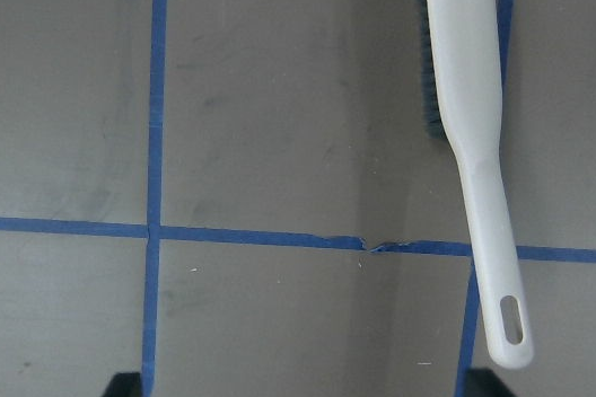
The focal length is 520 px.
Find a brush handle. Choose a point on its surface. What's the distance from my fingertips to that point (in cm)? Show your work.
Where the fingertips would meet: at (300, 385), depth ≈ 16.0 cm
Brush handle: at (505, 317), depth ≈ 30.2 cm
Forward = object depth - fingertip depth = 30.2 - 16.0 = 14.2 cm
Right of the fingertips ≈ 12.8 cm
Down from the fingertips ≈ 1.4 cm
Distance = sqrt(forward^2 + right^2 + down^2) = sqrt(14.2^2 + 12.8^2 + 1.4^2) = 19.2 cm
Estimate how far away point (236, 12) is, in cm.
35.9
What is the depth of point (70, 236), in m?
0.38
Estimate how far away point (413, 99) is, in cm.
36.6
